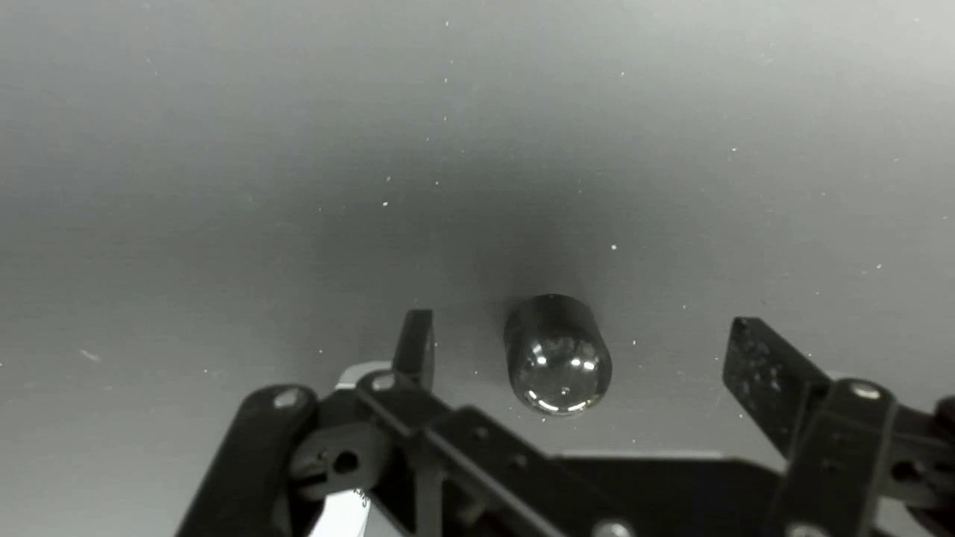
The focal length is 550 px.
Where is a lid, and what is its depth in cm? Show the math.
Pixel: (558, 356)
Endpoints: (550, 294), (565, 415)
Size in the image = √((565 − 550)² + (415 − 294)²) = 122 px
Real size ≈ 6.3 cm
Distance from the camera = focal length × real size / size in the image = 550 × 6.3 / 122 = 28.4 cm
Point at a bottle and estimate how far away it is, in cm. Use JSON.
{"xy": [345, 514], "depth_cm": 27.7}
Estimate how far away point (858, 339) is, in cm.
31.4
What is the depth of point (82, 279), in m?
0.292
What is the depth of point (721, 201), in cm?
28.2
